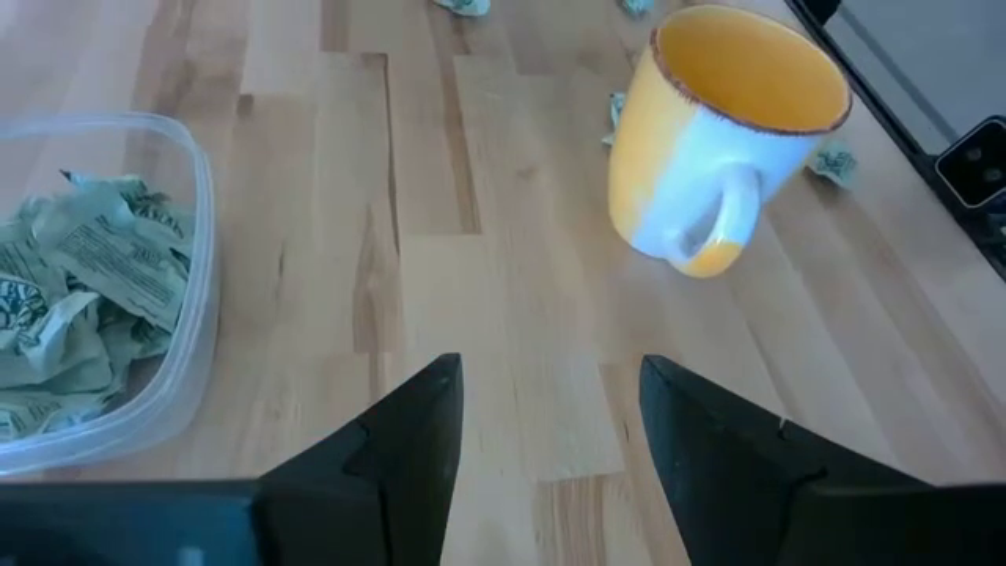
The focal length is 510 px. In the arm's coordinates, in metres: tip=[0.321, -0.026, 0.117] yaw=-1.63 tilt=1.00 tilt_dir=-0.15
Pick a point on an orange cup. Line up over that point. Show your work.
Orange cup: at (723, 134)
Spot straight below the gripper: (495, 508)
Offset right in the image ≈ 0.074 m
Offset up in the image ≈ 0.111 m
Image right, in the arm's axes = (cos(yaw), sin(yaw)) = (cos(-1.63), sin(-1.63)) = (-0.059, -0.998)
Image up, in the arm's axes = (-sin(yaw), cos(yaw)) = (0.998, -0.059)
Move = offset right × image right + offset up × image up = 0.074 × (-0.059, -0.998) + 0.111 × (0.998, -0.059) = (0.106, -0.080) m
Target = tip + move = (0.321, -0.026) + (0.106, -0.080) = (0.427, -0.106) m
Distance to move = √(0.106² + (-0.080)²) = 0.133 m
Lined up before the move (within 0.02 m)? 0.133 ≥ 0.02, so no
